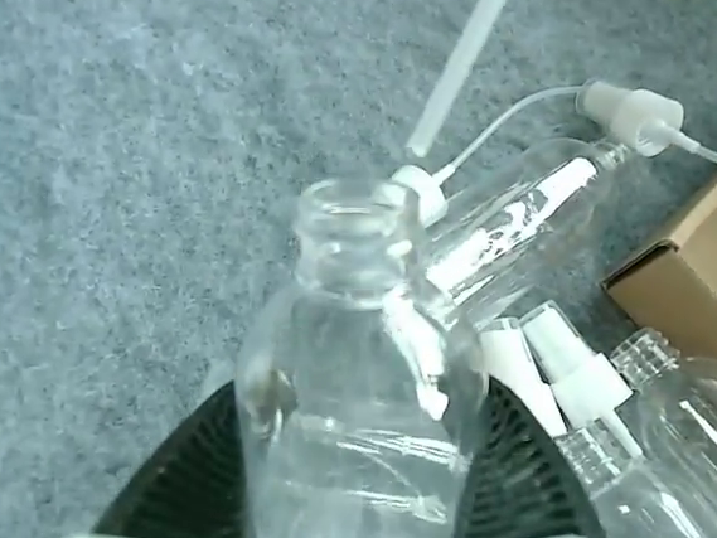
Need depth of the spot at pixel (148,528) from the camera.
7.9 centimeters
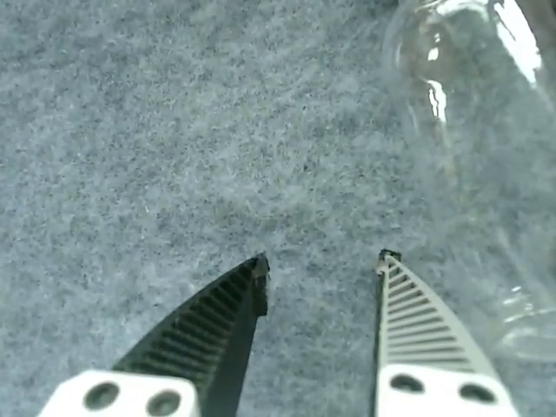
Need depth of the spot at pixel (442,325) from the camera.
9.4 centimeters
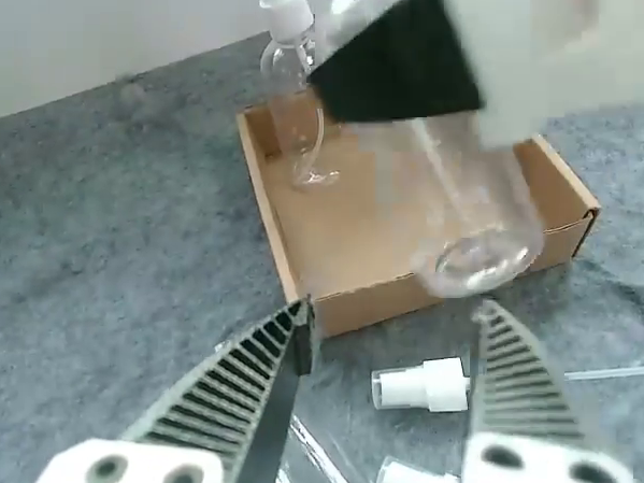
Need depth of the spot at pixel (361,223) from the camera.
29.2 centimeters
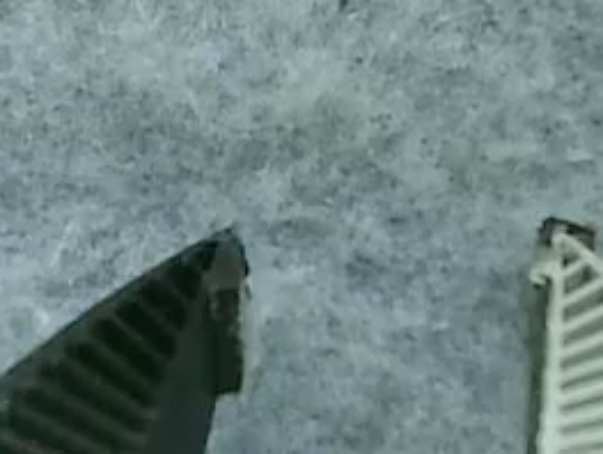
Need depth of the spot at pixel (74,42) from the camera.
14.1 centimeters
